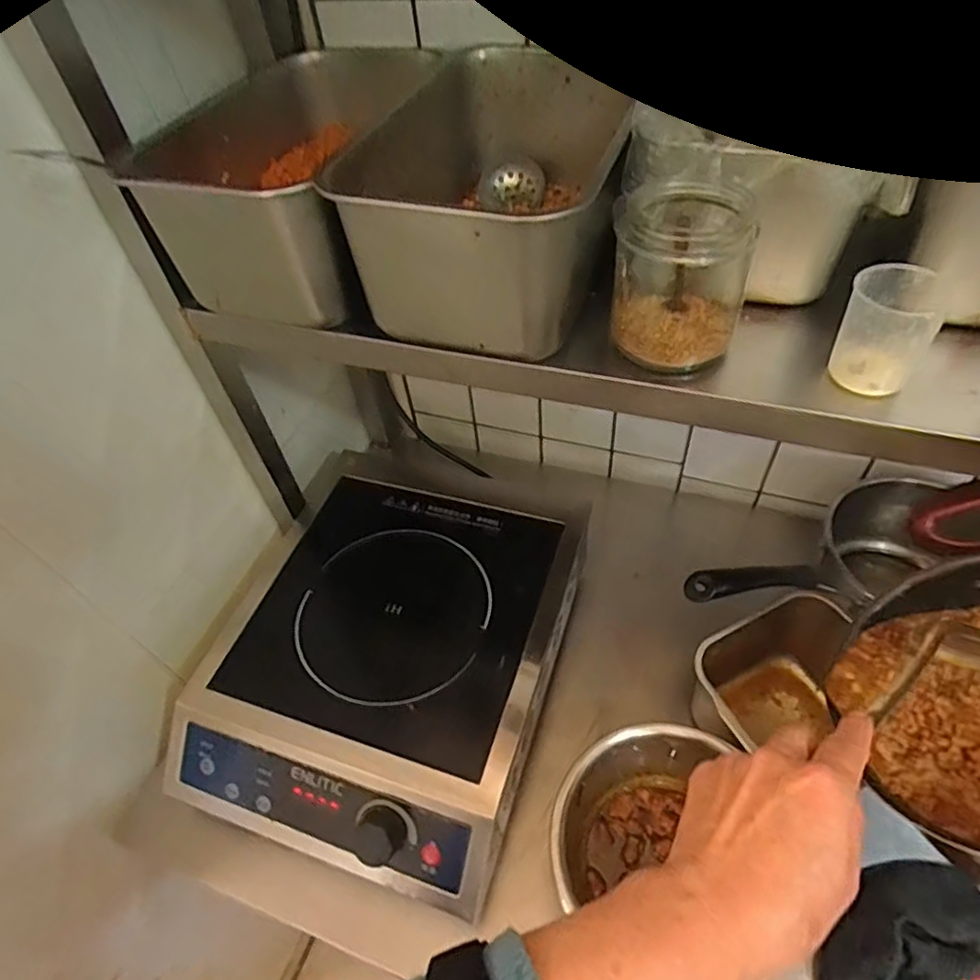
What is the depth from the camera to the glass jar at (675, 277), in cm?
41.4
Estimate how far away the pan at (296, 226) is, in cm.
51.7
